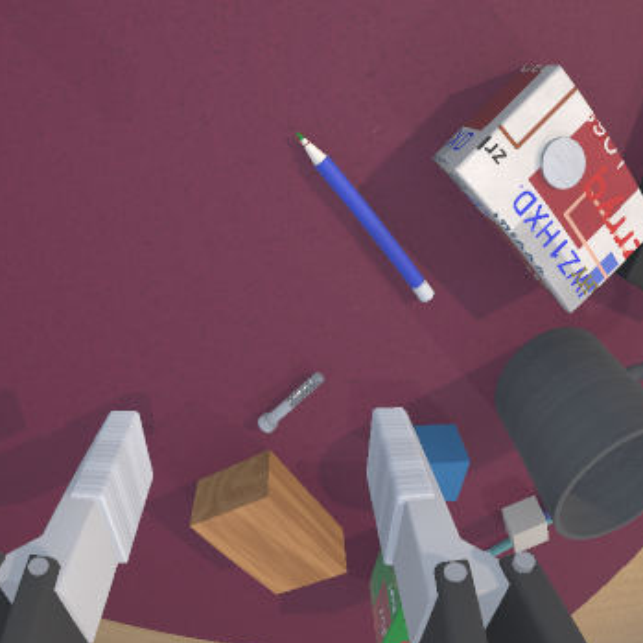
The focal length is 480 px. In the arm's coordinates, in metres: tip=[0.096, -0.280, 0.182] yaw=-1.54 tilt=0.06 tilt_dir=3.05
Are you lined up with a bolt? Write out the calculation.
Bolt: pixel (290, 404)
Spot straight below the gripper: (267, 311)
Error right in the picture ~ 0.010 m
Error up in the picture ~ -0.048 m
Picture right, in the arm's axes = (cos(yaw), sin(yaw)) = (cos(-1.54), sin(-1.54)) = (0.031, -1.000)
Picture up, in the arm's axes = (-sin(yaw), cos(yaw)) = (1.000, 0.031)
Move = error right * picture right + error up * picture up = 0.010 * (0.031, -1.000) + (-0.048) * (1.000, 0.031) = (-0.048, -0.011) m
New position = tip + move = (0.096, -0.280) + (-0.048, -0.011) = (0.048, -0.291) m
Length of the move = sqrt((-0.048)**2 + (-0.011)**2) = 0.049 m
Lined up (within 0.02 m)? 0.049 >= 0.02, so no
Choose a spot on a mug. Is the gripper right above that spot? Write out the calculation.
Mug: pixel (586, 417)
Spot straight below the gripper: (267, 311)
Error right in the picture ~ 0.134 m
Error up in the picture ~ -0.018 m
Picture right, in the arm's axes = (cos(yaw), sin(yaw)) = (cos(-1.54), sin(-1.54)) = (0.031, -1.000)
Picture up, in the arm's axes = (-sin(yaw), cos(yaw)) = (1.000, 0.031)
Move = error right * picture right + error up * picture up = 0.134 * (0.031, -1.000) + (-0.018) * (1.000, 0.031) = (-0.014, -0.135) m
New position = tip + move = (0.096, -0.280) + (-0.014, -0.135) = (0.082, -0.415) m
Length of the move = sqrt((-0.014)**2 + (-0.135)**2) = 0.136 m
Lined up (within 0.02 m)? 0.136 >= 0.02, so no
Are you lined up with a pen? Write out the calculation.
Pen: pixel (367, 220)
Spot straight below the gripper: (267, 311)
Error right in the picture ~ 0.042 m
Error up in the picture ~ 0.045 m
Picture right, in the arm's axes = (cos(yaw), sin(yaw)) = (cos(-1.54), sin(-1.54)) = (0.031, -1.000)
Picture up, in the arm's axes = (-sin(yaw), cos(yaw)) = (1.000, 0.031)
Move = error right * picture right + error up * picture up = 0.042 * (0.031, -1.000) + 0.045 * (1.000, 0.031) = (0.046, -0.041) m
New position = tip + move = (0.096, -0.280) + (0.046, -0.041) = (0.142, -0.321) m
Length of the move = sqrt(0.046**2 + (-0.041)**2) = 0.062 m
Lined up (within 0.02 m)? 0.062 >= 0.02, so no
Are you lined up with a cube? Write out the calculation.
Cube: pixel (444, 457)
Spot straight below the gripper: (267, 311)
Error right in the picture ~ 0.088 m
Error up in the picture ~ -0.070 m
Picture right, in the arm's axes = (cos(yaw), sin(yaw)) = (cos(-1.54), sin(-1.54)) = (0.031, -1.000)
Picture up, in the arm's axes = (-sin(yaw), cos(yaw)) = (1.000, 0.031)
Move = error right * picture right + error up * picture up = 0.088 * (0.031, -1.000) + (-0.070) * (1.000, 0.031) = (-0.067, -0.090) m
New position = tip + move = (0.096, -0.280) + (-0.067, -0.090) = (0.029, -0.370) m
Length of the move = sqrt((-0.067)**2 + (-0.090)**2) = 0.112 m
Lined up (within 0.02 m)? 0.112 >= 0.02, so no
